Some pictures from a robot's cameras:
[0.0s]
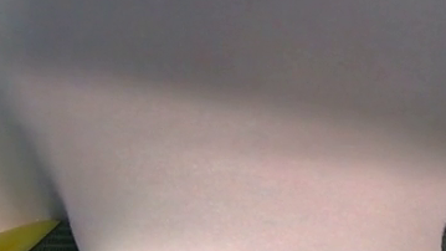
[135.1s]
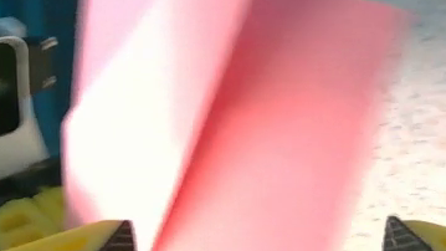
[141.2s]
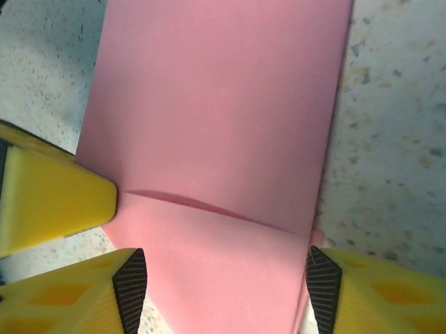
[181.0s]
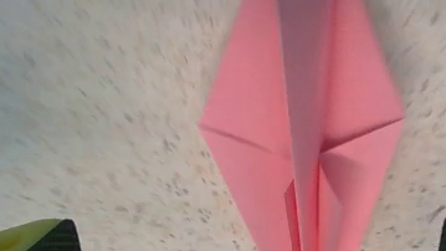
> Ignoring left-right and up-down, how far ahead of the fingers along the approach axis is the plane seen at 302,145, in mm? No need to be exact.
130 mm
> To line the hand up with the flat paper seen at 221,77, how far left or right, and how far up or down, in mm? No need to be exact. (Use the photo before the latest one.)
Left: 2 mm, up: 45 mm
